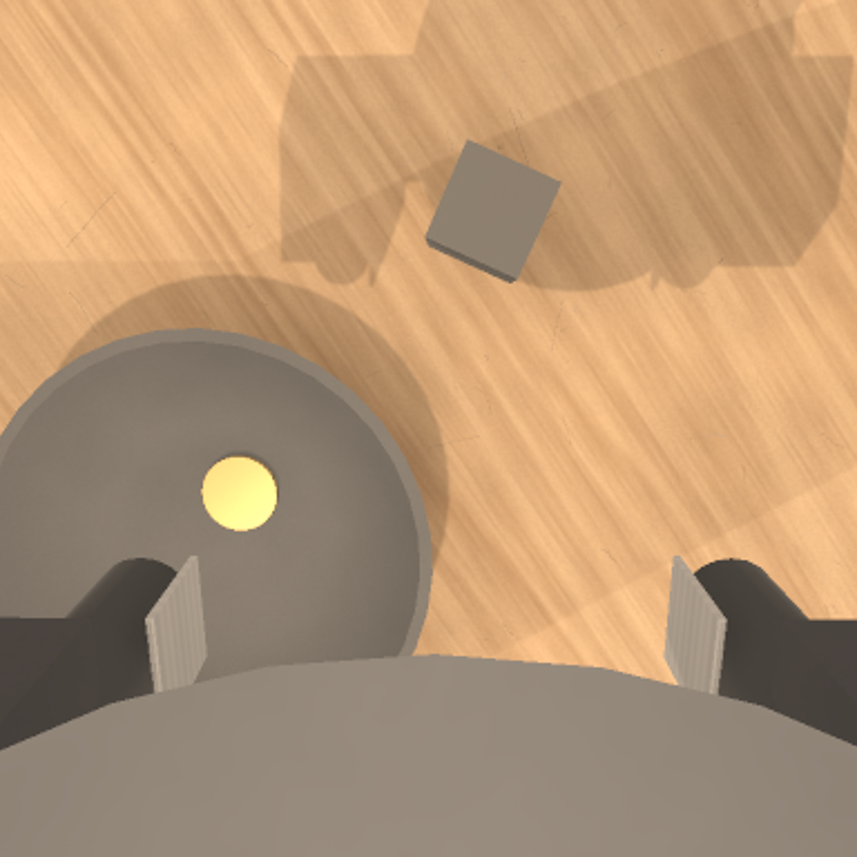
> which closer to fingertip, the block seen at (492, 213) or the bowl seen at (148, 467)
The block.
> Estimate the left/right move needed to align the gripper with the coin seen at (239, 492).
5.1 cm to the left.
> If I wanted my jaws lined up with the spot at (460, 74), how far would I slide sideways?
0.6 cm to the right.
> Question for the scene: gripper goes 15 cm ahead in its facing direction — is the spot at (434, 164) still beyond it? Answer yes or no.
No.
> Quick check: fingertips to the coin seen at (239, 492), along the approach axis, how far?
9.1 cm.
